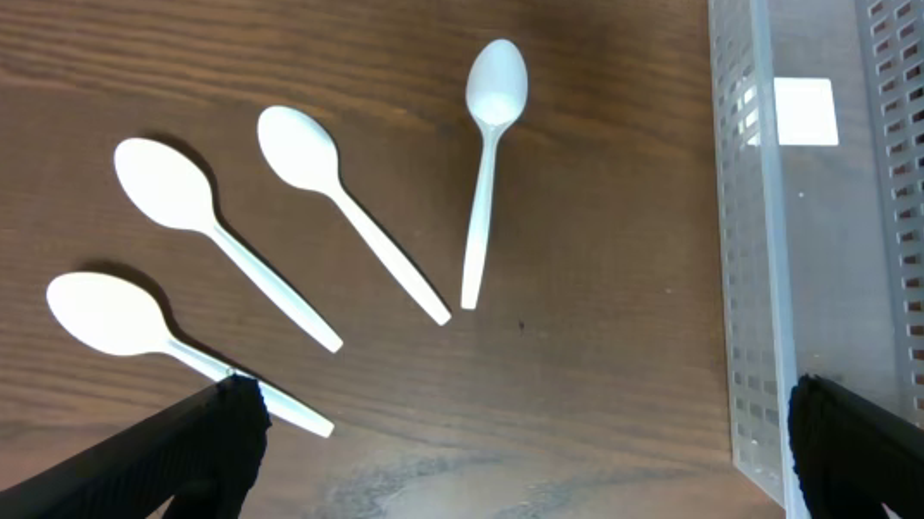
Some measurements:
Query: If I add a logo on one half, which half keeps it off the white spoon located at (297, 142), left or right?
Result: right
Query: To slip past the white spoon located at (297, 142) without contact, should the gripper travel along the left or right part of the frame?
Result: right
